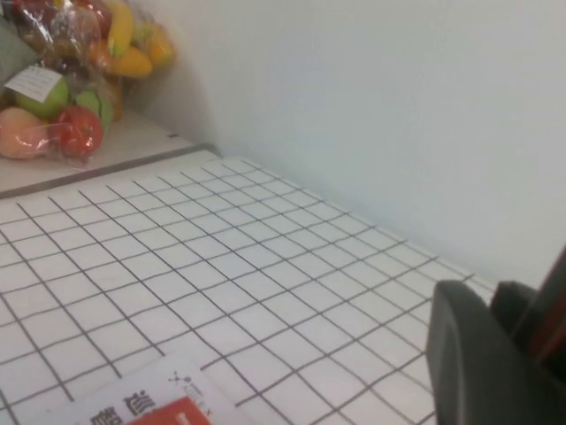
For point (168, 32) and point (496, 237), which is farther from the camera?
point (168, 32)
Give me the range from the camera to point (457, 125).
approximately 60.4 cm
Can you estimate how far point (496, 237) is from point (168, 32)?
approximately 70.0 cm
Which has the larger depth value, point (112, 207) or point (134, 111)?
point (134, 111)
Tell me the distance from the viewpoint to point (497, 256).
approximately 60.8 cm
